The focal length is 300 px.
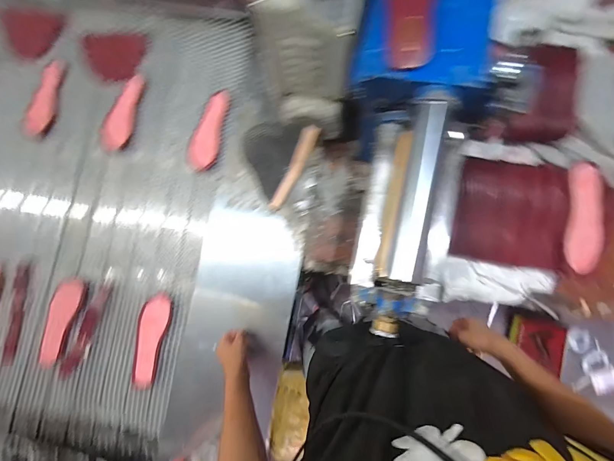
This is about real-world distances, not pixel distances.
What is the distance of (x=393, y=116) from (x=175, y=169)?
2.014 feet

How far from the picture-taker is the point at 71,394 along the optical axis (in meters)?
0.75

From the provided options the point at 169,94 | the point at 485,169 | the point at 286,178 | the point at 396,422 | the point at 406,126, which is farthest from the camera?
the point at 169,94

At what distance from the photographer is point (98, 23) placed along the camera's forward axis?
0.83 m

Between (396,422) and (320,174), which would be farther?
(320,174)

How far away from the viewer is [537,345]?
1301mm

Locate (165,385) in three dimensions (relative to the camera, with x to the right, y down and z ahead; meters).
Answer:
(-0.357, 0.391, 0.747)

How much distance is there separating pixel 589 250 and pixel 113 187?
1152 mm

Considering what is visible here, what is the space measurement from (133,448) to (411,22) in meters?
1.08

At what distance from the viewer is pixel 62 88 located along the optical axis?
0.84m

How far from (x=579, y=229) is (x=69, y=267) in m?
1.21

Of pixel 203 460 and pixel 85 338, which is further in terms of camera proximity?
pixel 85 338

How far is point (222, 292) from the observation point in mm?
728

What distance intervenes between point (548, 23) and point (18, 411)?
1668mm

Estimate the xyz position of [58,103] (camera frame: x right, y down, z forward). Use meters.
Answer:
(-0.696, -0.357, 0.830)

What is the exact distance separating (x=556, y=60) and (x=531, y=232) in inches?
15.58

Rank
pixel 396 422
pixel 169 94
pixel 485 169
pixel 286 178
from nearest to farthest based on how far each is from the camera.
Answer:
1. pixel 396 422
2. pixel 485 169
3. pixel 286 178
4. pixel 169 94

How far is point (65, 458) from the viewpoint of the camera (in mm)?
761

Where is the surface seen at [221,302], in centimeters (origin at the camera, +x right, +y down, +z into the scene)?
(-20.9, 17.8, 72.6)

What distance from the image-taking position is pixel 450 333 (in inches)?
26.54

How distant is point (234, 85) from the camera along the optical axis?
0.83 meters

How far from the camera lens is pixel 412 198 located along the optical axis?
15.87 inches
